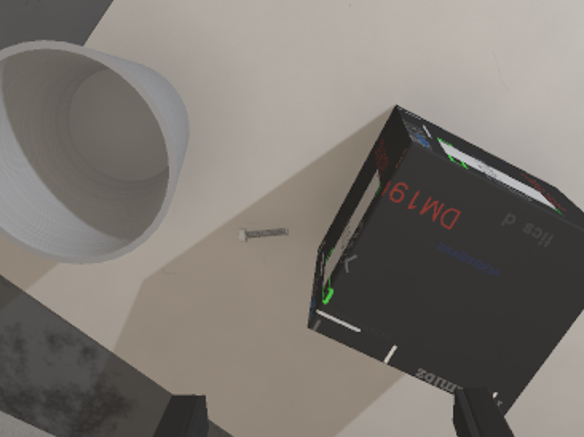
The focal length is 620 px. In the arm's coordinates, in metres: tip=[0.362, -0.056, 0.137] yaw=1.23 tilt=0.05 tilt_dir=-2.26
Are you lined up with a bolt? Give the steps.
Bolt: pixel (262, 233)
Going straight down, the gripper lands at: (337, 276)
Error right in the image ~ -0.042 m
Error up in the image ~ -0.012 m (measured parallel to the ground, though from here the point appears above the landing spot)
Image right, in the arm's axes = (cos(yaw), sin(yaw)) = (cos(1.23), sin(1.23)) = (0.334, 0.942)
Image up, in the arm's axes = (-sin(yaw), cos(yaw)) = (-0.942, 0.334)
Move = error right * image right + error up * image up = -0.042 * (0.334, 0.942) + (-0.012) * (-0.942, 0.334) = (-0.003, -0.044) m
New position = tip + move = (0.362, -0.056) + (-0.003, -0.044) = (0.359, -0.100) m
Length of the move = sqrt((-0.003)**2 + (-0.044)**2) = 0.044 m
Lined up (within 0.02 m)? 0.044 >= 0.02, so no
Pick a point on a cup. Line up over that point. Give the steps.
Cup: pixel (69, 149)
Going straight down, the gripper lands at: (337, 276)
Error right in the image ~ -0.136 m
Error up in the image ~ 0.036 m
Image right, in the arm's axes = (cos(yaw), sin(yaw)) = (cos(1.23), sin(1.23)) = (0.334, 0.942)
Image up, in the arm's axes = (-sin(yaw), cos(yaw)) = (-0.942, 0.334)
Move = error right * image right + error up * image up = -0.136 * (0.334, 0.942) + 0.036 * (-0.942, 0.334) = (-0.079, -0.116) m
New position = tip + move = (0.362, -0.056) + (-0.079, -0.116) = (0.283, -0.172) m
Length of the move = sqrt((-0.079)**2 + (-0.116)**2) = 0.140 m
Already lined up (within 0.02 m)? 0.140 >= 0.02, so no
